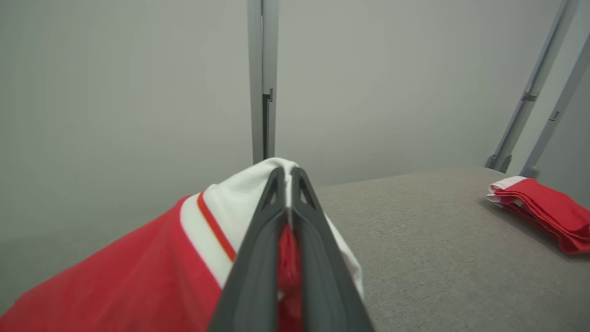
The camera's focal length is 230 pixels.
Prompt: What's the range from the camera to the point at [510, 198]? In meters, please.
Response: About 0.364 m.

Prompt: the depth at the point at [103, 232]? In meters, please.
Response: 0.315 m, roughly.

Prompt: How far from the camera would you say the point at [407, 296] is? In meters, please.
Response: Depth: 0.236 m.

Prompt: Is the distance from the camera to the point at [445, 154] greater than the distance to the point at [492, 276]?
Response: yes

